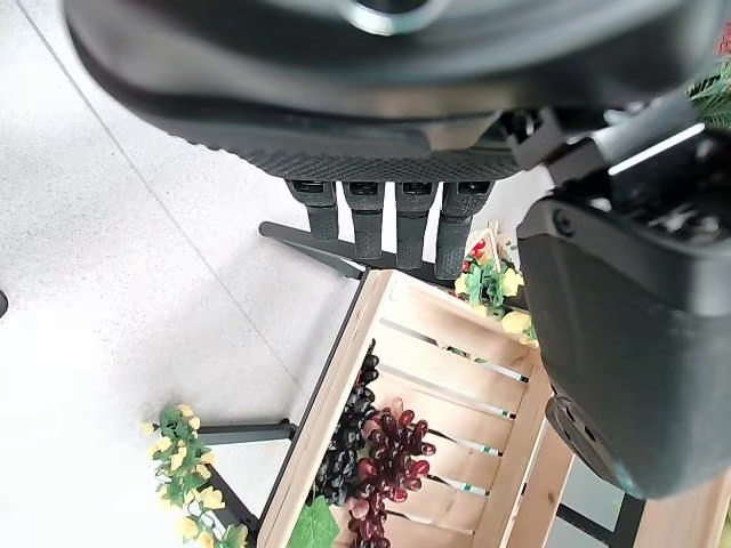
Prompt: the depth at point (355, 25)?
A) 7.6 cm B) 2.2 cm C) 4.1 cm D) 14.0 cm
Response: C

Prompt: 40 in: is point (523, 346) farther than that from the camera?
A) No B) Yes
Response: A

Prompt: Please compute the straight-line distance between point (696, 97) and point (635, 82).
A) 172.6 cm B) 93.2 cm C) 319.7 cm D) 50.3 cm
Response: A

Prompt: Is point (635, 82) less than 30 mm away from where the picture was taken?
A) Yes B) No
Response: B

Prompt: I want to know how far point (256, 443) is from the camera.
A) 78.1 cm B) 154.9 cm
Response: A

